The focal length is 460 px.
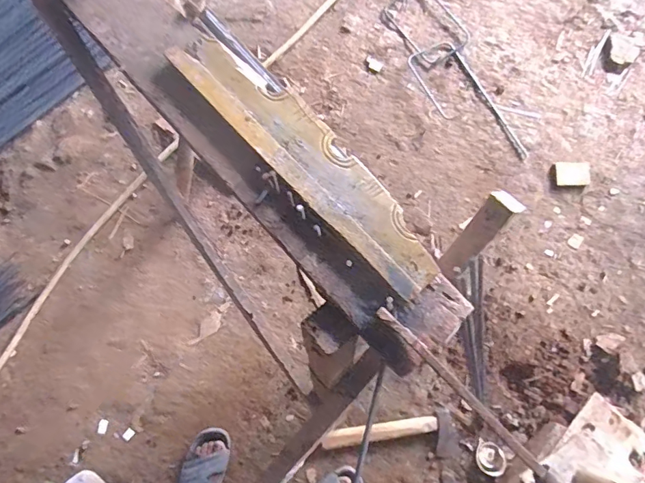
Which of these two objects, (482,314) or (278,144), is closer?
(278,144)

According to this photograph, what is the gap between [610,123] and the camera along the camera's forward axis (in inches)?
55.70

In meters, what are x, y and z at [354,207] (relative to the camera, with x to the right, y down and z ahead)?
(0.038, -0.040, 0.541)

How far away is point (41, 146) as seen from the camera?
1566mm

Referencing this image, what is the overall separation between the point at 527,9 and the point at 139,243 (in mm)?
1469

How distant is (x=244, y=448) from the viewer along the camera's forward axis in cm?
124.7

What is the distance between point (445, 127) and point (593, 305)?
2.223 feet

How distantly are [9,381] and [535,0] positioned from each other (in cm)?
206.1

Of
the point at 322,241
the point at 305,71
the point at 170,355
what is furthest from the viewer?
the point at 305,71

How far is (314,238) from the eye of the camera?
0.541m

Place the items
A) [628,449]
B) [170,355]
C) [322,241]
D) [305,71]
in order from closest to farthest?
[322,241], [628,449], [170,355], [305,71]

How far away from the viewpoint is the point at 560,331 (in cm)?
128.1

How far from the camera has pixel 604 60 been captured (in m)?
1.461

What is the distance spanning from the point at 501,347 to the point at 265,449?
719mm

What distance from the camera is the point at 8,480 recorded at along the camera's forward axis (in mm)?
1360

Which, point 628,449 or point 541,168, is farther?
point 541,168

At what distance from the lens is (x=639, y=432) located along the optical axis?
1.132 metres

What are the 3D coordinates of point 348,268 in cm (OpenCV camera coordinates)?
(3.0, 3.1, 52.6)

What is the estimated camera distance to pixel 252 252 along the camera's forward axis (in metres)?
1.380

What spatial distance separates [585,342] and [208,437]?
3.501ft

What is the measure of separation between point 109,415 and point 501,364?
3.693 feet

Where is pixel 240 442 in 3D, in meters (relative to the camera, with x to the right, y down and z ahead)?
(-0.227, 0.555, 1.257)
